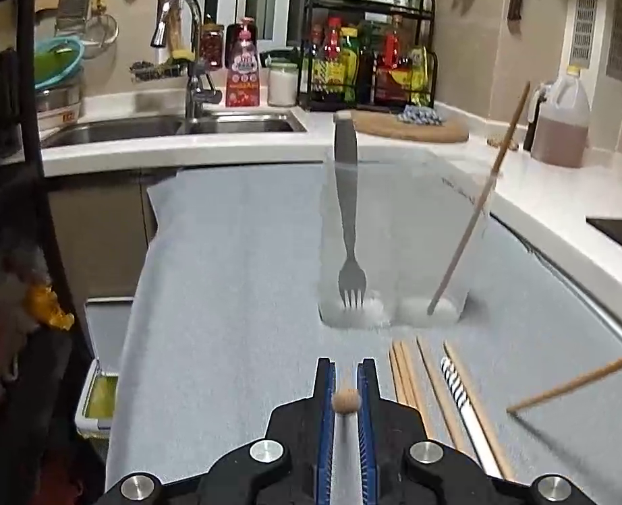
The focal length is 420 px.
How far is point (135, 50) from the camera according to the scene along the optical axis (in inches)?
44.68

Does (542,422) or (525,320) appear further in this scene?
(525,320)

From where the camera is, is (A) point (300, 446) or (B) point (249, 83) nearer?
(A) point (300, 446)

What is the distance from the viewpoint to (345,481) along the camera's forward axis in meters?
0.23

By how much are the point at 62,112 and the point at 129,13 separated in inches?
15.01

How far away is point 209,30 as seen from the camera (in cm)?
116.8

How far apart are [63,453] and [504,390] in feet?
2.69

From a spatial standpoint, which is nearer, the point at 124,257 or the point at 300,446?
the point at 300,446

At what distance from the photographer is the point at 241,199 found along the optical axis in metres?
0.65

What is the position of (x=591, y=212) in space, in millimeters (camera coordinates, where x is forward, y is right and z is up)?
(566, 458, 70)

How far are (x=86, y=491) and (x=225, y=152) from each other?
0.81 m

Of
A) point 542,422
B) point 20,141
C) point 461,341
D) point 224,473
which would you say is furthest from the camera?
point 20,141

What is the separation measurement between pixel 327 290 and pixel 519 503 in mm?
314

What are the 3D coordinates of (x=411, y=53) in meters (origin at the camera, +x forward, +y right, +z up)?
(1.177, 0.307, 0.633)

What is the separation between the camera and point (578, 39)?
2.689 feet

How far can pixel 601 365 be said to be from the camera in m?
0.32

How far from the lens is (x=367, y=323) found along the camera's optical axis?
1.256 feet

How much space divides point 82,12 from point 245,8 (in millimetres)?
559

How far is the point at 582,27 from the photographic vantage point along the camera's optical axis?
0.79 meters

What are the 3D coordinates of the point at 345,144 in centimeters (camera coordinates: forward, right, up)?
(30.2, 2.5, 8.1)

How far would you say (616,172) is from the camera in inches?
34.73

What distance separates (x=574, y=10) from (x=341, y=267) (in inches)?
41.15

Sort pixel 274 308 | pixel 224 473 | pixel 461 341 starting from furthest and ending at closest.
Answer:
pixel 274 308 → pixel 461 341 → pixel 224 473
